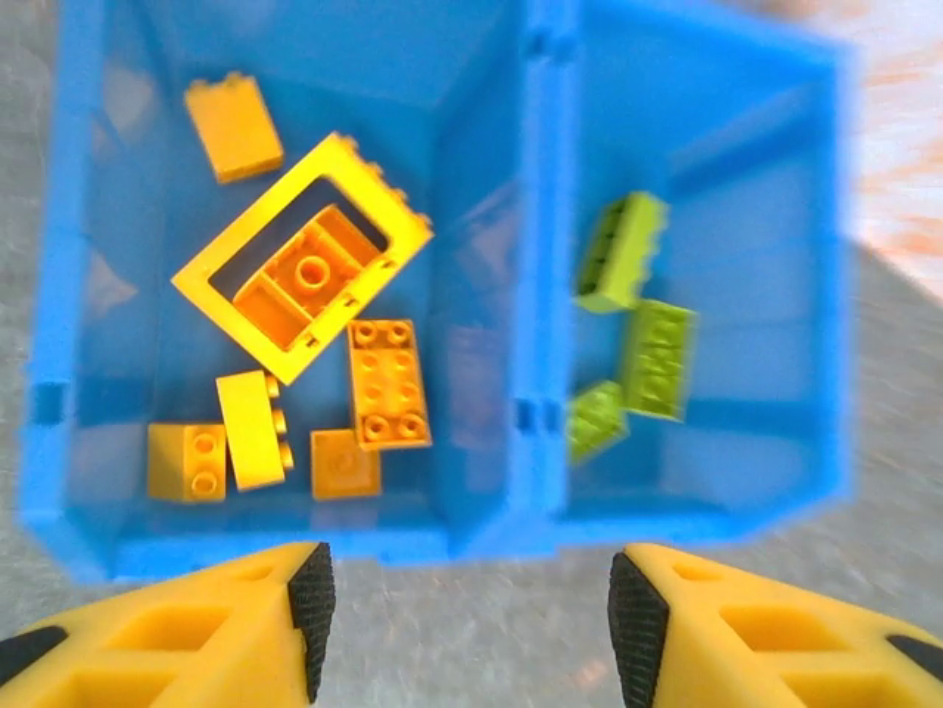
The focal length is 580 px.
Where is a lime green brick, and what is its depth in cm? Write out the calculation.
Position in the image: (613, 273)
Edges: (598, 311), (646, 194)
Size in the image = √((646 − 598)² + (311 − 194)²) = 126 px
Real size ≈ 6.9 cm
Depth = focal length × real size ÷ size in the image = 580 × 6.9 ÷ 126 = 31.8 cm
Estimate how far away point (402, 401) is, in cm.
27.4
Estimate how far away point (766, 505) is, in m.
0.279
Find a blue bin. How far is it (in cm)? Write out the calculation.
Position in the image: (516, 114)
Edges: (40, 289), (843, 289)
Size in the image = 843 − 40 = 803 px
Real size ≈ 30.1 cm
Depth = focal length × real size ÷ size in the image = 580 × 30.1 ÷ 803 = 21.7 cm
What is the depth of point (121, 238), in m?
0.199
